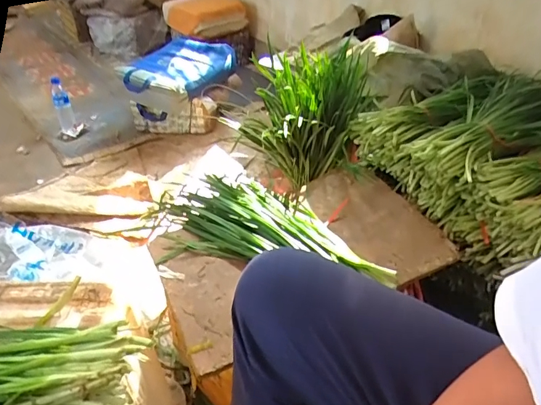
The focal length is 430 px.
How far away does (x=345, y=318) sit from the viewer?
424 mm

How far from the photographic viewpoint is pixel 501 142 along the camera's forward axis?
820 mm

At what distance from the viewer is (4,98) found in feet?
5.36

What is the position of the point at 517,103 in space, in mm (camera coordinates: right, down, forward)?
(507, -203, 876)

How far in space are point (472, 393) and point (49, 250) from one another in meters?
1.15

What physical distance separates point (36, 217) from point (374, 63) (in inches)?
43.30

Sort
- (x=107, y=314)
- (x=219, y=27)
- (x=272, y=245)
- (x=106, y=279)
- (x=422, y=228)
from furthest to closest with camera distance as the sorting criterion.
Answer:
(x=219, y=27), (x=106, y=279), (x=422, y=228), (x=272, y=245), (x=107, y=314)

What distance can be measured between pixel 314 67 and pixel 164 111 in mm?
827

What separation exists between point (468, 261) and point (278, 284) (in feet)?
1.73

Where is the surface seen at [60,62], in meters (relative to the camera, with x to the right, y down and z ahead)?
(-1.200, -0.802, 2.443)

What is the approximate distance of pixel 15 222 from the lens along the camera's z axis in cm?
121.1

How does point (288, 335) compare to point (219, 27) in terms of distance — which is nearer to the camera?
point (288, 335)

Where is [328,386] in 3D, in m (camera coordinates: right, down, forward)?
(0.056, 0.179, 0.415)

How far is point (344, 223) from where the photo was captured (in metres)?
0.81

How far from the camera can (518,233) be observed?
0.74 meters

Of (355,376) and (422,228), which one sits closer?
(355,376)

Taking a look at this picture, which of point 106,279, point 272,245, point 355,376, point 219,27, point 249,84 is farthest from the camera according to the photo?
point 219,27

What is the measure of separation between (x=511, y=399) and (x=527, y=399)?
12 millimetres

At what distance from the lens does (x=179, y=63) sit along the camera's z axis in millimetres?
1563

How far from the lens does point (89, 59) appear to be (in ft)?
8.12

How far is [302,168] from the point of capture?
105.3 cm

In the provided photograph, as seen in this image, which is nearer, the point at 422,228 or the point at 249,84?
the point at 422,228

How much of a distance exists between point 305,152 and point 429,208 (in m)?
0.31
